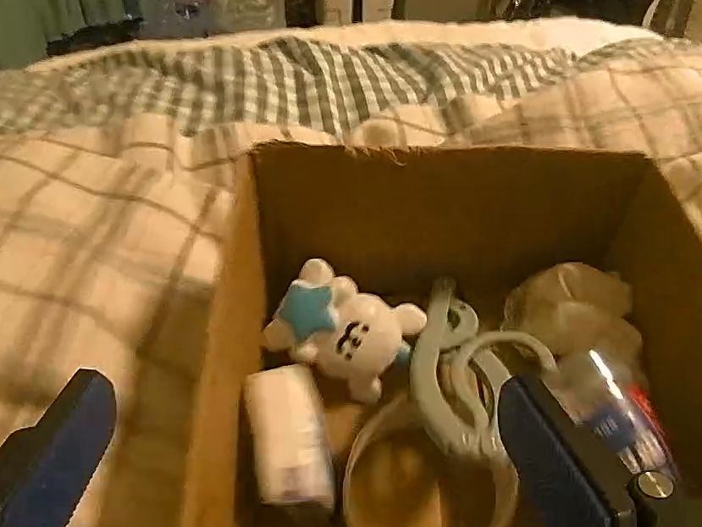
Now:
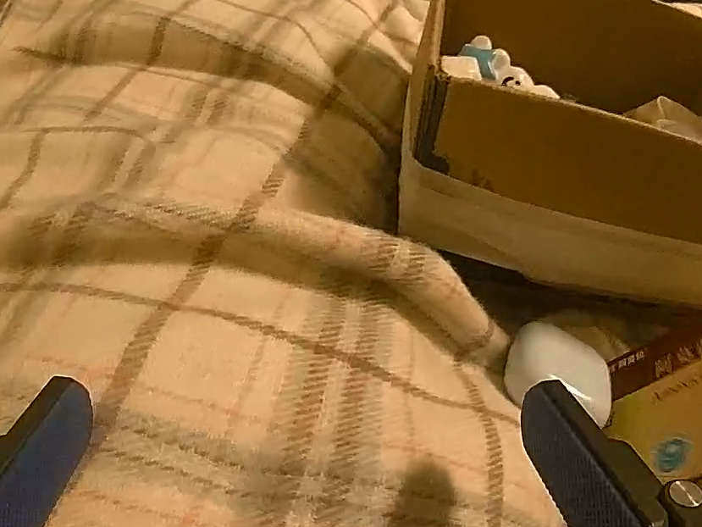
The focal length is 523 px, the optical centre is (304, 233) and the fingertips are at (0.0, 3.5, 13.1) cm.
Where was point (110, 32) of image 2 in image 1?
out of view
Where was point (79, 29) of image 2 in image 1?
out of view
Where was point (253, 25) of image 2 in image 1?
[29, 332]
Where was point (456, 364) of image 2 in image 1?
out of view
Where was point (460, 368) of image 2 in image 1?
out of view
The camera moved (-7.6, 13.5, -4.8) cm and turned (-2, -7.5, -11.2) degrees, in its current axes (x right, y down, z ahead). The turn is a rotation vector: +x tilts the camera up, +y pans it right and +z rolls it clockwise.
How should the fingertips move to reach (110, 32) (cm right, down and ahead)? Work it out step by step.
Same point in image 1: out of view, so can't triangulate
Depth by eye ≈ 27.0 cm
Right of the camera ≈ -11.2 cm
Down from the camera ≈ -11.6 cm
Offset = (right, down, depth) − fingertips = (-11.2, -11.6, 27.0) − (0.0, 3.5, 13.1) = (-11.2, -15.1, 13.9) cm
Between the fingers? no
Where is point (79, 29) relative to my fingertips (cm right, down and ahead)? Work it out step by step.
Same point in image 1: out of view, so can't triangulate
Depth by eye ≈ 27.2 cm
Right of the camera ≈ -13.3 cm
Down from the camera ≈ -12.1 cm
Offset = (right, down, depth) − fingertips = (-13.3, -12.1, 27.2) − (0.0, 3.5, 13.1) = (-13.3, -15.6, 14.1) cm
Between the fingers? no
